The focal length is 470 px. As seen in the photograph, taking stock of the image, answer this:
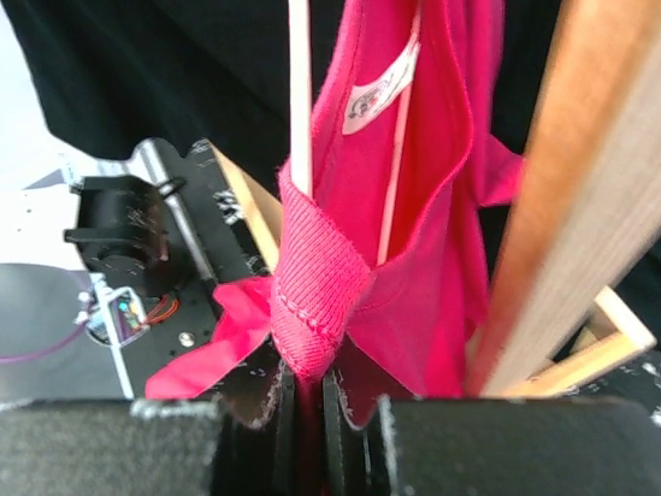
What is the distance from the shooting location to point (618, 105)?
3.32 inches

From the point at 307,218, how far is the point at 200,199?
50.1cm

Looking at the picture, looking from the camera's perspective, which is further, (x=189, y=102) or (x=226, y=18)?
(x=189, y=102)

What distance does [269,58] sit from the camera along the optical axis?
1.164 feet

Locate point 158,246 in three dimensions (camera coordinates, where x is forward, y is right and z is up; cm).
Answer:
(41.8, -15.5, 0.2)

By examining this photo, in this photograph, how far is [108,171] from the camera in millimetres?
610

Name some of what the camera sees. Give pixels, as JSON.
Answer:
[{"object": "ribbed collar band", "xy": [316, 285]}, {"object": "white label", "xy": [382, 93]}]

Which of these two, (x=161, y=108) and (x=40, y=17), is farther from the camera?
(x=161, y=108)

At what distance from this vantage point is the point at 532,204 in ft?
0.428

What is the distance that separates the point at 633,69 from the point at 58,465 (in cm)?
9.3

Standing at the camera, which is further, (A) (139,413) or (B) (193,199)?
(B) (193,199)

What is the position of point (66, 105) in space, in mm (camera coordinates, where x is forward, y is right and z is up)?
(392, -224, 121)

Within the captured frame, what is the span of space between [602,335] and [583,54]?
0.359m

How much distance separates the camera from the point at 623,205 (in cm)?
12.5

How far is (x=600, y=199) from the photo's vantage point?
0.115 metres

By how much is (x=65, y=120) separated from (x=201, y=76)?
136 mm

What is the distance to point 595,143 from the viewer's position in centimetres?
9.5

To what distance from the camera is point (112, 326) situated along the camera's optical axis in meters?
0.507
